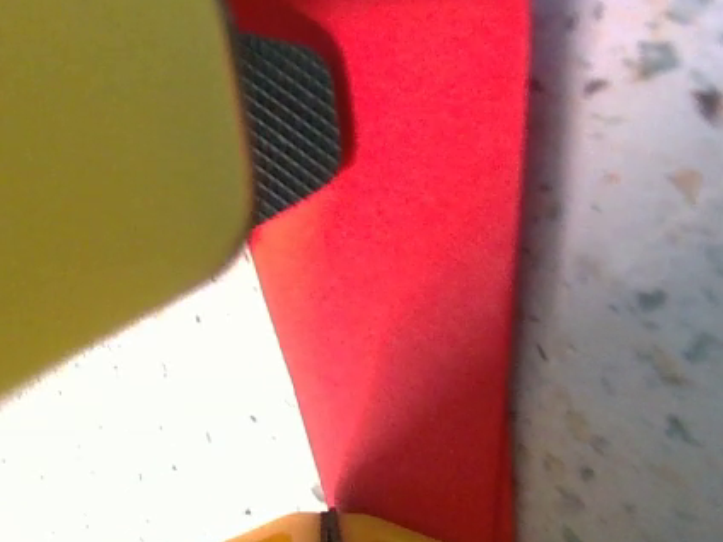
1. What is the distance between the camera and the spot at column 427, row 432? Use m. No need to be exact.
Looks like 0.08 m.
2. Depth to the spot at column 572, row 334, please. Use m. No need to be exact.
Close to 0.07 m.
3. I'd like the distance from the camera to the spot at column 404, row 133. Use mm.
72 mm.
